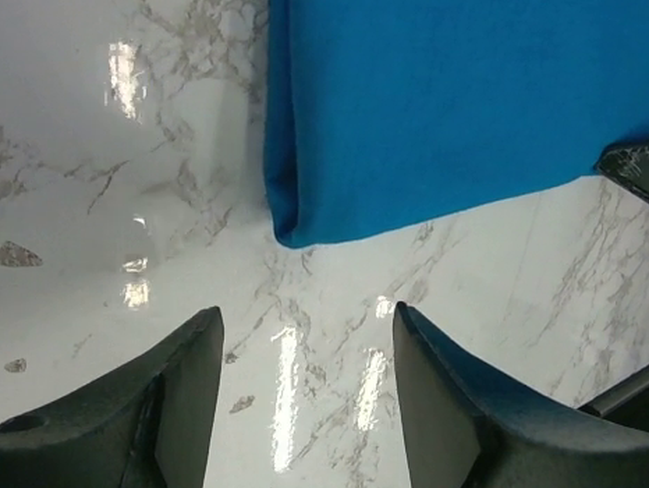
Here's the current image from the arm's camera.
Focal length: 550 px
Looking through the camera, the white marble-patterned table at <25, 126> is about 128 mm away.
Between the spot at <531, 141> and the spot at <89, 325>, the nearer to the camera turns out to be the spot at <89, 325>.
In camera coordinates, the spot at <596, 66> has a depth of 236 mm.
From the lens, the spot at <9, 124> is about 125 mm away.
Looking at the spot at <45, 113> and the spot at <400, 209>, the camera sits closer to the spot at <45, 113>.
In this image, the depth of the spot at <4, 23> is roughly 117 mm.
